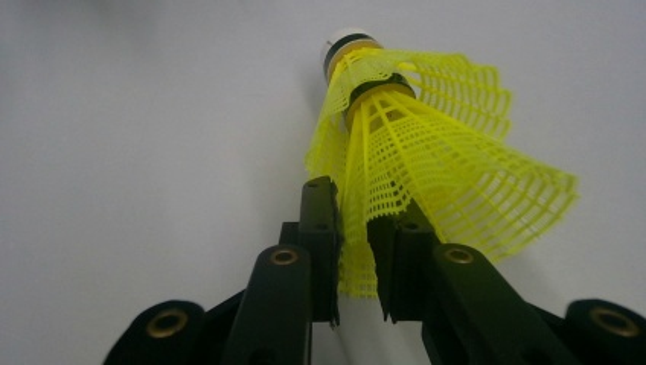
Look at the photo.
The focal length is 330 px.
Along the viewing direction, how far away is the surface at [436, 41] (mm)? 175 mm
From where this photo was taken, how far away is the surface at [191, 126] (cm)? 14.1 cm
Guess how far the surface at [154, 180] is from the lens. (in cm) 12.9 cm
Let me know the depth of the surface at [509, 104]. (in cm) 15.3 cm
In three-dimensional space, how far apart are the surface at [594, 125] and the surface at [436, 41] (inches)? 3.3 in
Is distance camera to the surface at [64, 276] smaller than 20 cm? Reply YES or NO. YES
